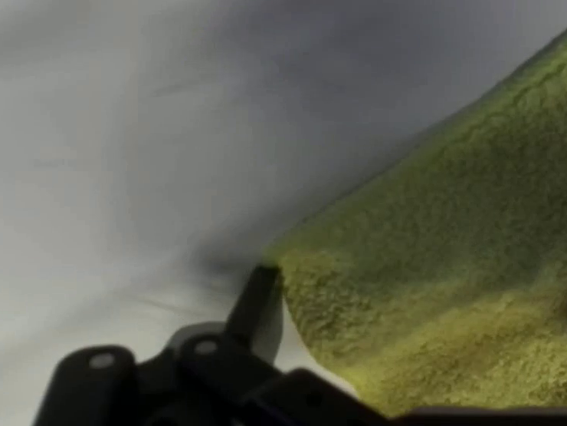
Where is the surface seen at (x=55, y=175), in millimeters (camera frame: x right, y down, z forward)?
(-58, -10, 149)

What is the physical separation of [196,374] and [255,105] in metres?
0.065

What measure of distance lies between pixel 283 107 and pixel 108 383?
0.242 feet

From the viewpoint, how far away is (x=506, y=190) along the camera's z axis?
141 mm

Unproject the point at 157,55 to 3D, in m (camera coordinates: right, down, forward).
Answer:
(-0.030, -0.038, 0.136)

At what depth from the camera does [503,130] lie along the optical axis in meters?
0.136

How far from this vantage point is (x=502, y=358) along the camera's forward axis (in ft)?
0.514

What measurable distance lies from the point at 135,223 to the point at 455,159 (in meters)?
0.085

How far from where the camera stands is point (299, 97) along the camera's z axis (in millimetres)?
138

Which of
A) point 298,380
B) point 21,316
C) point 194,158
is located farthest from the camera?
point 21,316

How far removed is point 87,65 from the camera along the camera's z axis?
0.138 m

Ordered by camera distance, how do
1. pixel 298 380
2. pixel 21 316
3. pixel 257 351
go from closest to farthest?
pixel 298 380
pixel 257 351
pixel 21 316

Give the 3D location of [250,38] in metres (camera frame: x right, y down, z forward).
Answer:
(-0.008, -0.041, 0.133)

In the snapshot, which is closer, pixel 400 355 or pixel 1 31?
pixel 1 31

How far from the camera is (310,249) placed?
0.150 metres

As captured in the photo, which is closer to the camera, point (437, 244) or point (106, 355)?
point (106, 355)

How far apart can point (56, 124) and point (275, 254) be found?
0.210 ft

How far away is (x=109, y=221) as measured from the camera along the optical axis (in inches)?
6.02

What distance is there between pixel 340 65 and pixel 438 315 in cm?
7.3

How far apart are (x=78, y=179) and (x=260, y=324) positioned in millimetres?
62

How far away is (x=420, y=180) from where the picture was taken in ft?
0.464

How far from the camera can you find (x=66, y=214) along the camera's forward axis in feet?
0.501

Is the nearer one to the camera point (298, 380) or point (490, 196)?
point (298, 380)
